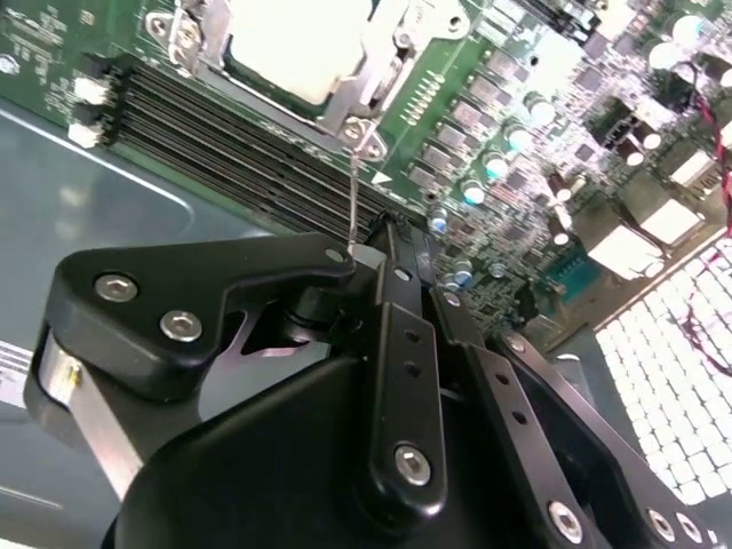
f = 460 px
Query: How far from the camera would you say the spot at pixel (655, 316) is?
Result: 0.171 m
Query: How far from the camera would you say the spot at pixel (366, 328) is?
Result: 0.102 m
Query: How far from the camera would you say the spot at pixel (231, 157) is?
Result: 0.198 m
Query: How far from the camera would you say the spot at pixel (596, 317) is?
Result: 0.196 m
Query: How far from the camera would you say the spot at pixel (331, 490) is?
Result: 0.064 m
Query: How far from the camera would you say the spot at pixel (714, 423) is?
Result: 0.137 m
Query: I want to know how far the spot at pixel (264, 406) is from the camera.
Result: 0.072 m
